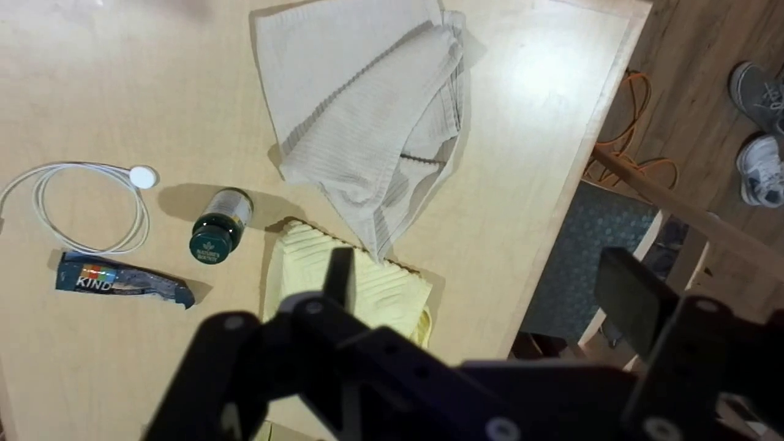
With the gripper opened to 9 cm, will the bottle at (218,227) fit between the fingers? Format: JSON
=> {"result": true}
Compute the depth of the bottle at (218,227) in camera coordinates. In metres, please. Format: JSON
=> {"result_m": 0.468}
